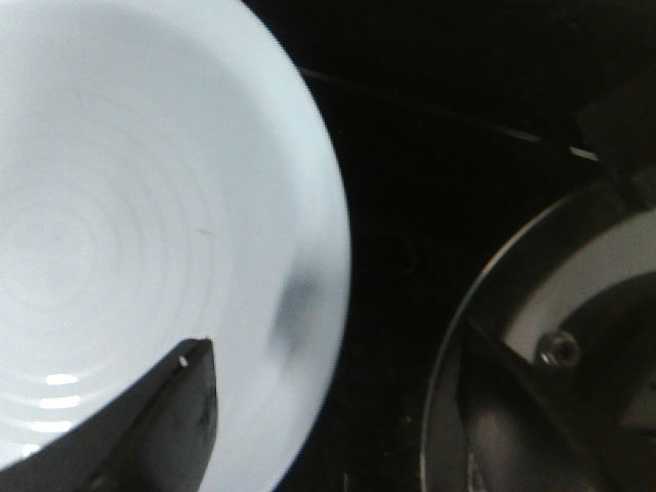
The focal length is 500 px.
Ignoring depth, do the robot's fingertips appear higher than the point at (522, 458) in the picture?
yes
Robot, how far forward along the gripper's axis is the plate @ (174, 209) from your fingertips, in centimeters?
roughly 5 centimeters
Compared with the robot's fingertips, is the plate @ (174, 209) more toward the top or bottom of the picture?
top
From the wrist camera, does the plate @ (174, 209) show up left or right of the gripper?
left
